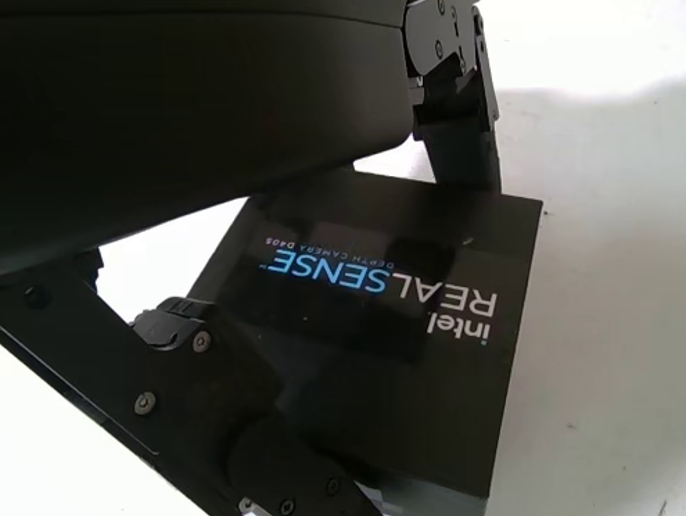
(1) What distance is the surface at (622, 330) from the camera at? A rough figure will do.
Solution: Its depth is about 249 mm.
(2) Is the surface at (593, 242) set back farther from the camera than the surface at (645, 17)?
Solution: No
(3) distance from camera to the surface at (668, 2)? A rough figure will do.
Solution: The camera is 323 mm from the surface at (668, 2).
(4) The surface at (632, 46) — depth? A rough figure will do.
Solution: It's about 309 mm away.
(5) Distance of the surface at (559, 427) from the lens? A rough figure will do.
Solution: The depth is 232 mm.
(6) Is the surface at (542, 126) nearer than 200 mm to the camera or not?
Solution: No
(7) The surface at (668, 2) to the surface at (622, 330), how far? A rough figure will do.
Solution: roughly 216 mm
